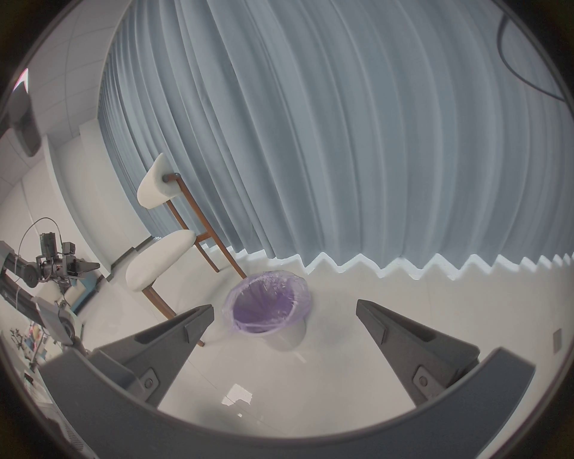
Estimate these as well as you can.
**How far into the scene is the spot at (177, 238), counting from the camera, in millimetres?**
~629 millimetres

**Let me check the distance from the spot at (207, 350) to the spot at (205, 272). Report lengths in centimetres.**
~64.4 centimetres

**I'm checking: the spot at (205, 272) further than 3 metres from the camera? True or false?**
False

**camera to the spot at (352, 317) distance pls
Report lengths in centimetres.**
~53.9 centimetres

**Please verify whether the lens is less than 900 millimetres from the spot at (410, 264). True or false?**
True

